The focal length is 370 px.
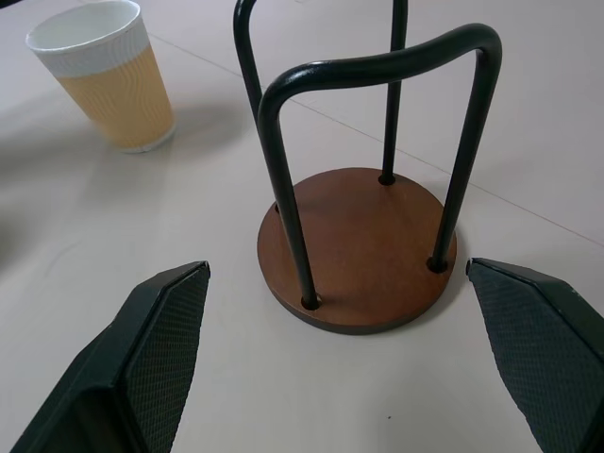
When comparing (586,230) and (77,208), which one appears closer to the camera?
(586,230)

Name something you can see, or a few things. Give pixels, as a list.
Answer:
- wire cup holder (360, 249)

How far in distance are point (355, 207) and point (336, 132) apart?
0.263ft

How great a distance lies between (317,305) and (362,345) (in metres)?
0.03

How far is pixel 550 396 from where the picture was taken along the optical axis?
69 mm

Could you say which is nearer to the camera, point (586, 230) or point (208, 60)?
point (586, 230)

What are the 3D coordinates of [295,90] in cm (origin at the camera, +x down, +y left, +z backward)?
(-3.4, 0.0, -9.2)

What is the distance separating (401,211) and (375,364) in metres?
0.09

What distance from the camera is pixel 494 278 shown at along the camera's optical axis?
0.293ft

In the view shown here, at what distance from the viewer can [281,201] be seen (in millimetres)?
124

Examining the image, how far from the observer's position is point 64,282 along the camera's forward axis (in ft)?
0.70

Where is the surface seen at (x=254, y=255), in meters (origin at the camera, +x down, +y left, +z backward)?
(0.016, 0.024, -0.211)

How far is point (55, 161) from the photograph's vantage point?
29.7cm

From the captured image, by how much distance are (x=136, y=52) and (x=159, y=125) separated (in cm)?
5.6

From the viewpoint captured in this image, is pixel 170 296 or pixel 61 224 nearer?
pixel 170 296

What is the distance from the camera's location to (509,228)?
200 millimetres

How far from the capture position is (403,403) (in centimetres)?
14.8

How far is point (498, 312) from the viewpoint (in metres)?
0.09
